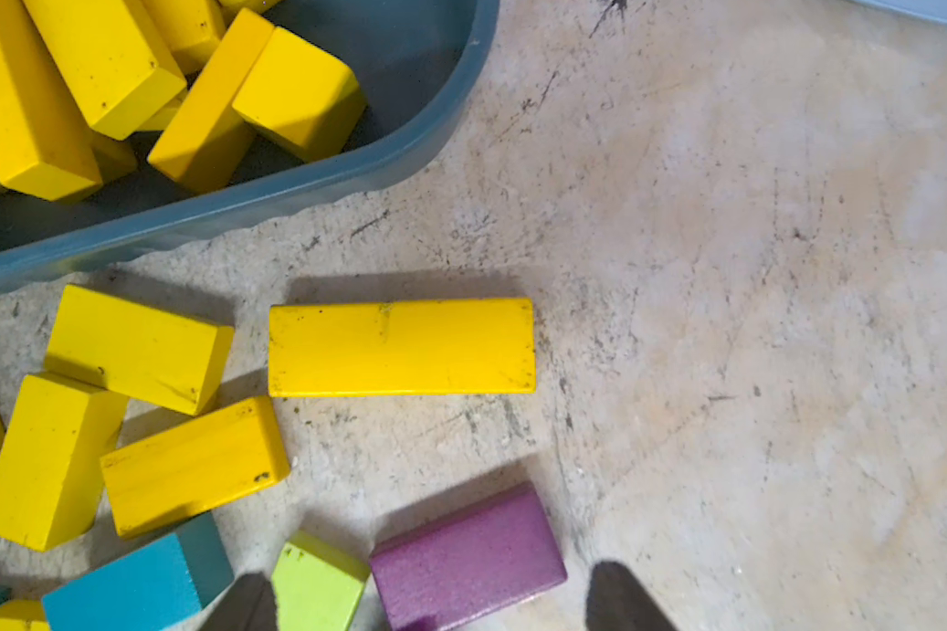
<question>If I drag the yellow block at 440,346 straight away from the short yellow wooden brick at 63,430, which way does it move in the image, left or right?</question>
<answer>Right.</answer>
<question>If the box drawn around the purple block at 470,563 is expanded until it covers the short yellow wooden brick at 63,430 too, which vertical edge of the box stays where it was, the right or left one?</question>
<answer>Right.</answer>
